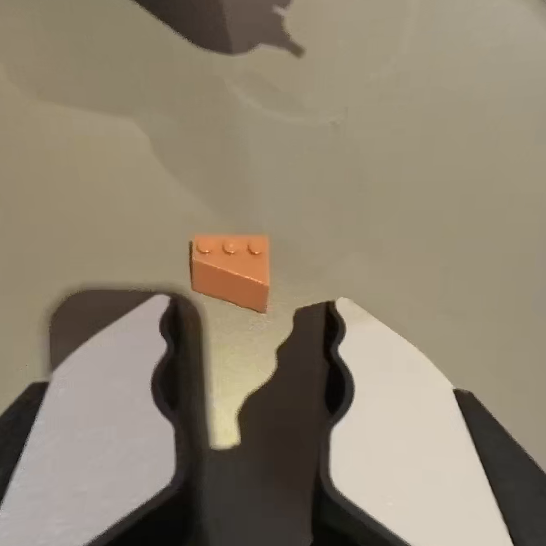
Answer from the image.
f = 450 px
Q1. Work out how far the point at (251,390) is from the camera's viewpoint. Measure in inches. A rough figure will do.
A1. 6 inches

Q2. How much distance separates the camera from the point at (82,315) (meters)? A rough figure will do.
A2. 0.14 meters

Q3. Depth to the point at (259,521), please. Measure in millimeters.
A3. 131 millimeters

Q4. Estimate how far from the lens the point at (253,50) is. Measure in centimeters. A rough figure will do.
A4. 18 centimeters

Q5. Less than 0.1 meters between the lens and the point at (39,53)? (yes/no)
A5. No

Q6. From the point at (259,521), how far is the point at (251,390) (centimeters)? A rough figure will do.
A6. 4 centimeters

